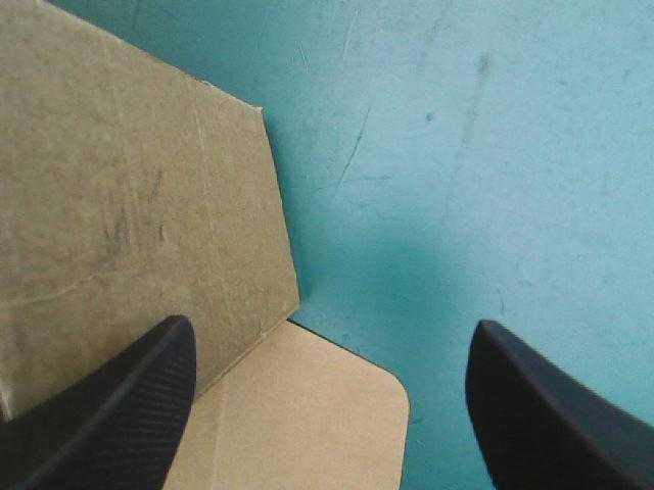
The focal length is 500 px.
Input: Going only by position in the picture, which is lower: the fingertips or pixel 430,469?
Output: pixel 430,469
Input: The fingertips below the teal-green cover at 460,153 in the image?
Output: yes
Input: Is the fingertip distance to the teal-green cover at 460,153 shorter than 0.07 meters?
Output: no
